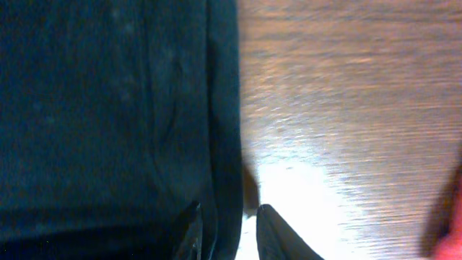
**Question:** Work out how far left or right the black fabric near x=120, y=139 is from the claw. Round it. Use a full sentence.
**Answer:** Relative to the jaws, the side-to-side position of the black fabric near x=120, y=139 is 0.04 m left.

